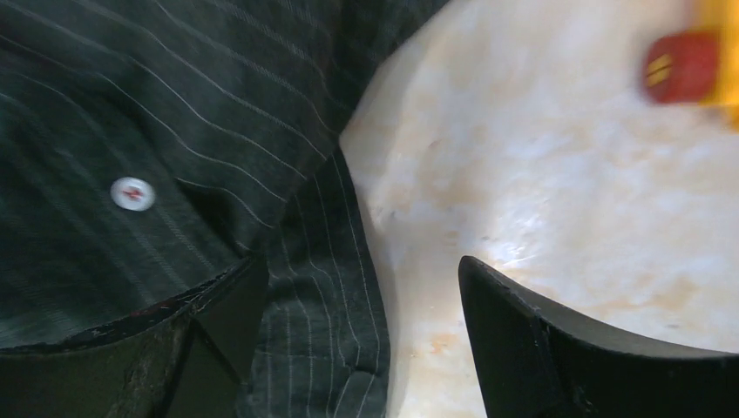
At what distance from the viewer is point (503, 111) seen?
172 mm

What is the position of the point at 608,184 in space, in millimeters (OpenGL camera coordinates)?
(110, 13, -171)

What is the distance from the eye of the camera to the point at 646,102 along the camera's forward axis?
6.39 inches

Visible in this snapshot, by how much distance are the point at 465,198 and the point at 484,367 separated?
8.7 centimetres

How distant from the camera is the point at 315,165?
0.165 meters

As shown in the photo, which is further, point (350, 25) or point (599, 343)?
point (350, 25)

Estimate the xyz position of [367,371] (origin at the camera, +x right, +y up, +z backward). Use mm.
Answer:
(-1, -86, -201)

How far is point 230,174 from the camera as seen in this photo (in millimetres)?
148

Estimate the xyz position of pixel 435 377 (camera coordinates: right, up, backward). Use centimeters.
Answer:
(3.6, -9.0, -20.4)

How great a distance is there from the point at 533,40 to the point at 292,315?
172mm

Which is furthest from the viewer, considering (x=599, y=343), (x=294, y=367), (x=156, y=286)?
(x=294, y=367)

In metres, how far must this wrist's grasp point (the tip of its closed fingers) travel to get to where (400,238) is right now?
0.047

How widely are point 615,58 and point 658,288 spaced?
109 millimetres

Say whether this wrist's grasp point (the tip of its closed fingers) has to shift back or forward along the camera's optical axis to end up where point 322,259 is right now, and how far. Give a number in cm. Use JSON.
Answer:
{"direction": "forward", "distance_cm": 4.0}

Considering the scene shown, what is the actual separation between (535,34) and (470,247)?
3.97 inches

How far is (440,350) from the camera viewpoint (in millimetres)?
201

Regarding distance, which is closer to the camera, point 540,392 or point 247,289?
point 540,392

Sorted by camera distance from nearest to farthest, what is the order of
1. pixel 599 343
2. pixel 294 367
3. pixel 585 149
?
pixel 599 343 → pixel 585 149 → pixel 294 367

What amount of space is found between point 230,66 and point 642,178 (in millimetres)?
180

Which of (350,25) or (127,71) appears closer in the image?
(127,71)

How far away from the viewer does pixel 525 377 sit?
0.284 feet

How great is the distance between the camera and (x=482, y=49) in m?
0.168

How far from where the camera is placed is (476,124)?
17.5 cm

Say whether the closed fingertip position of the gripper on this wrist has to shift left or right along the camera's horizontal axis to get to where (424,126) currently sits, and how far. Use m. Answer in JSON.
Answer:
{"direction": "right", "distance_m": 0.030}

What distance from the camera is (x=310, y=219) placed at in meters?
0.190

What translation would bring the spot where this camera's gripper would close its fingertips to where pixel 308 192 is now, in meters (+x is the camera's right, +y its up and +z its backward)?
(-0.026, 0.030, -0.038)
